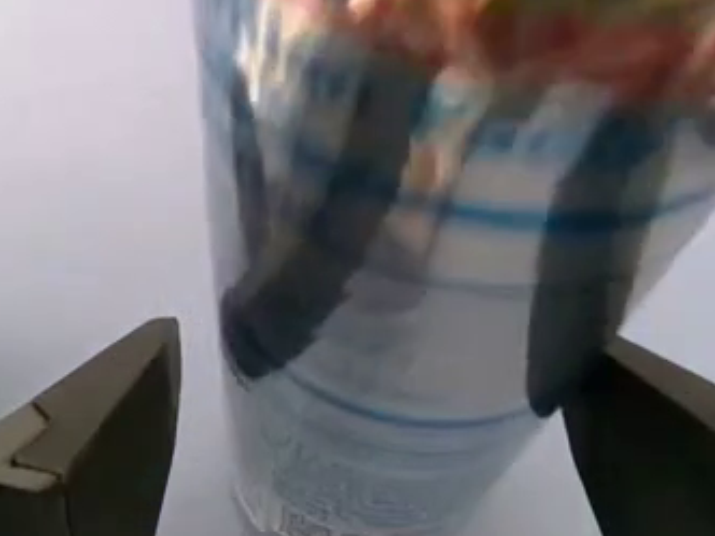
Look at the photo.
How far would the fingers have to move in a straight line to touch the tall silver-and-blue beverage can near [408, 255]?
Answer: 46 mm away.
